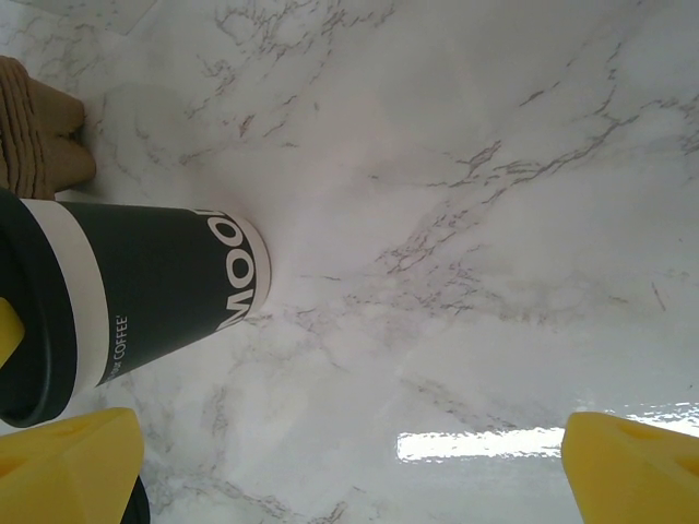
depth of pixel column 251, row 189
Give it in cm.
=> 23.7 cm.
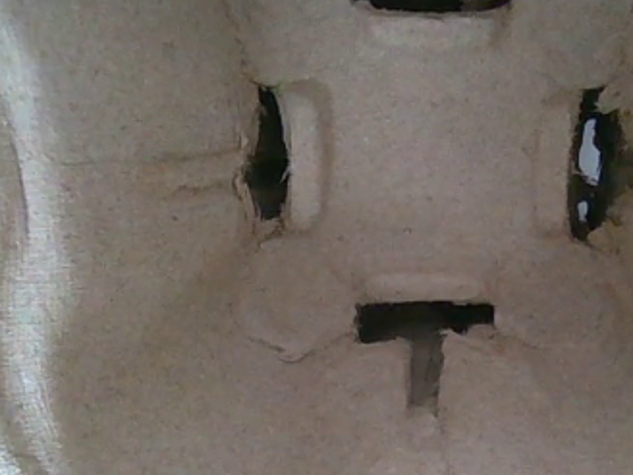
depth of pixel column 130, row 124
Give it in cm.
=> 9.1 cm.
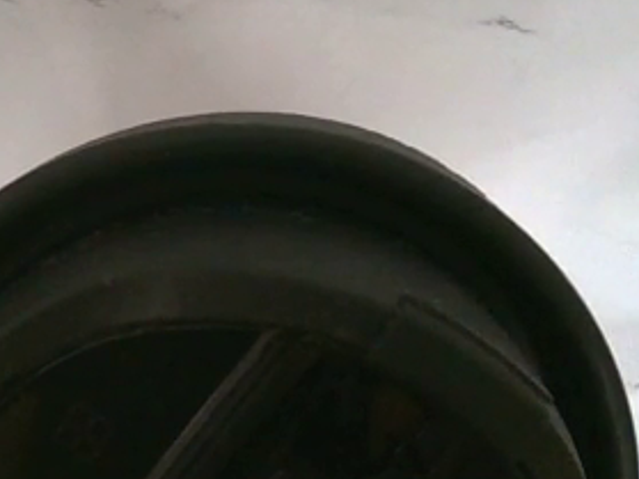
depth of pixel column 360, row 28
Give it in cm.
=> 19.6 cm.
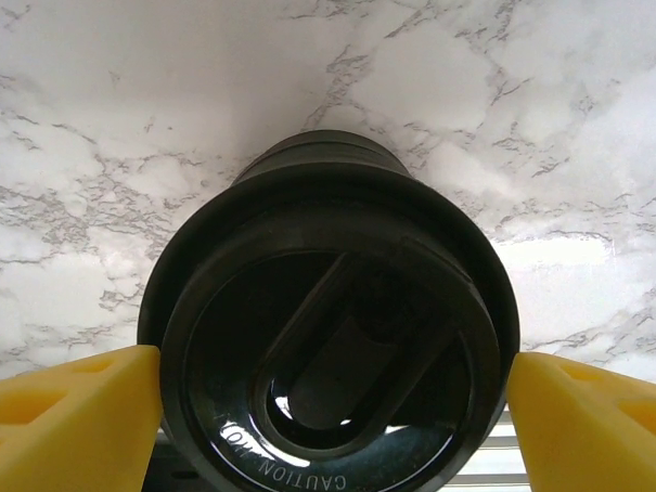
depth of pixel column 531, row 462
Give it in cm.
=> 8.5 cm.
